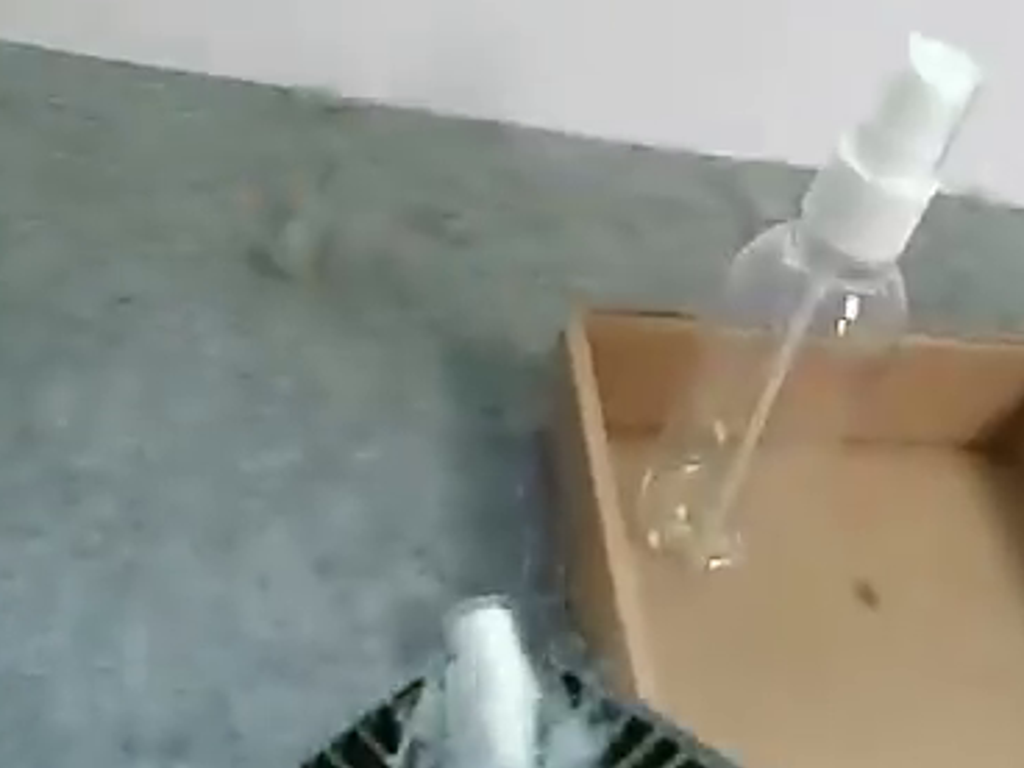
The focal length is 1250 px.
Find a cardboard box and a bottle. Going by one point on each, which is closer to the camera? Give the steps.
Cardboard box: at (975, 633), depth ~ 33.7 cm
Bottle: at (813, 285), depth ~ 27.1 cm
Depths: 27.1 < 33.7
Closer to the camera: bottle
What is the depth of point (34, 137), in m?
0.399
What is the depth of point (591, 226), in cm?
42.4
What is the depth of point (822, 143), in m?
0.454
